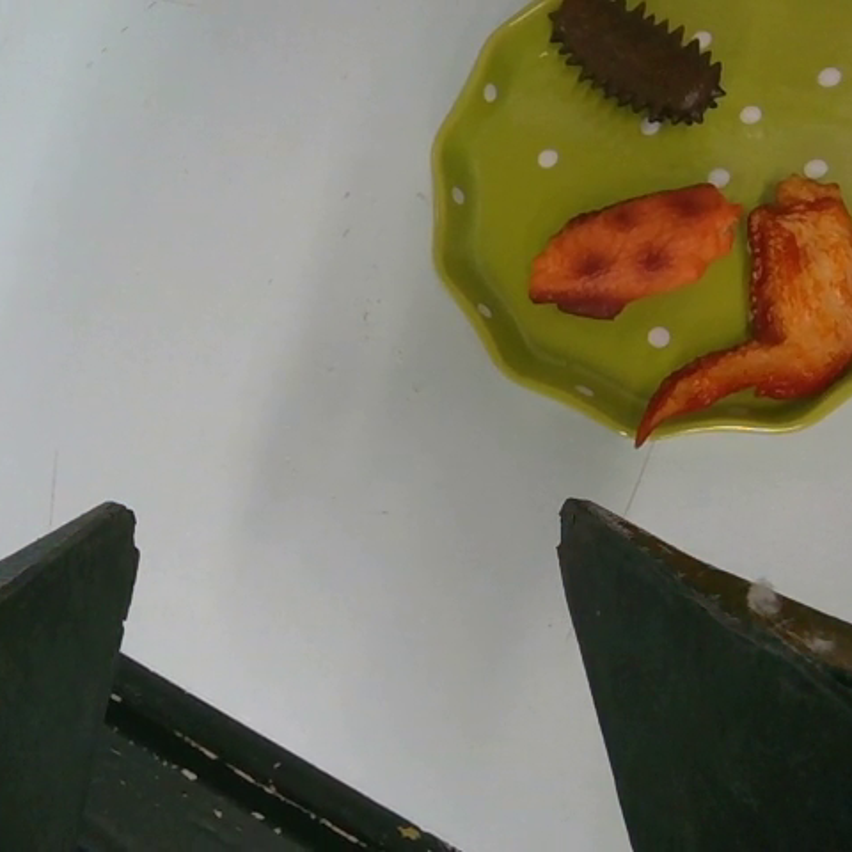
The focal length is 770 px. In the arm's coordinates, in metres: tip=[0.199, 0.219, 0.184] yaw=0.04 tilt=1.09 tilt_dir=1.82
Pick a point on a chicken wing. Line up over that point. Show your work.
Chicken wing: pixel (638, 247)
Where the gripper would land: (505, 538)
Gap right in the picture ≈ 0.056 m
Gap up in the picture ≈ 0.102 m
Picture right, in the arm's axes = (cos(yaw), sin(yaw)) = (cos(0.04), sin(0.04)) = (0.999, 0.040)
Picture up, in the arm's axes = (-sin(yaw), cos(yaw)) = (-0.040, 0.999)
Move = gap right * picture right + gap up * picture up = 0.056 * (0.999, 0.040) + 0.102 * (-0.040, 0.999) = (0.052, 0.104) m
Target = tip + move = (0.199, 0.219) + (0.052, 0.104) = (0.251, 0.323) m
Distance to move = sqrt(0.052^2 + 0.104^2) = 0.116 m
Lined up already (within 0.02 m)? 0.116 >= 0.02, so no
